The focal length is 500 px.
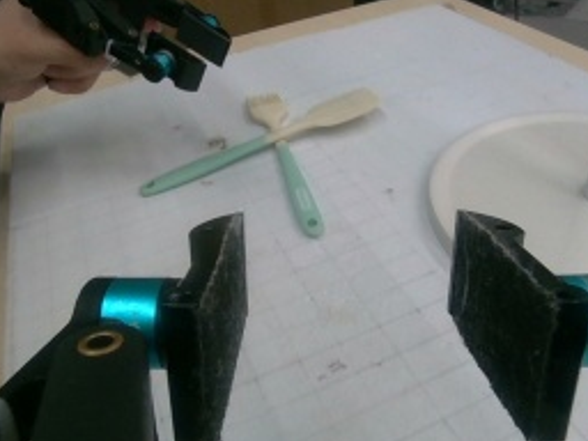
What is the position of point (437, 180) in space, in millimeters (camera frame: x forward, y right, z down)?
(334, 96, -27)

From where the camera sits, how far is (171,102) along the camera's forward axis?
49.4 centimetres

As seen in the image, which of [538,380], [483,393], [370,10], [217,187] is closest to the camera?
[538,380]

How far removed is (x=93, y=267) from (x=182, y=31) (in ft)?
0.57

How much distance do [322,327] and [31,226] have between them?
0.24 meters

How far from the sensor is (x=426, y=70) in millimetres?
486

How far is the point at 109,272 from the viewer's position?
319mm

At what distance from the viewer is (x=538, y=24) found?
7.157 feet

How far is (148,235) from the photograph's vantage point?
342 millimetres

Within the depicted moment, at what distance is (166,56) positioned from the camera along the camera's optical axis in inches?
12.65

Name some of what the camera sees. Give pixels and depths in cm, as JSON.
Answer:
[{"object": "utensils", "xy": [297, 194], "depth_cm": 34.6}]

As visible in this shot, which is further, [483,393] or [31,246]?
[31,246]

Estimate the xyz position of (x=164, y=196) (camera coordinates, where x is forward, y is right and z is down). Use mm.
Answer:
(375, -97, -18)

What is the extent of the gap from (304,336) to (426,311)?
67 millimetres

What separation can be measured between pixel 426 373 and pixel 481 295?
15.5cm

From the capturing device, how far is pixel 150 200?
0.37 metres

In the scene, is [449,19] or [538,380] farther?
[449,19]

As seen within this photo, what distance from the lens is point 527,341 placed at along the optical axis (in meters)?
0.08
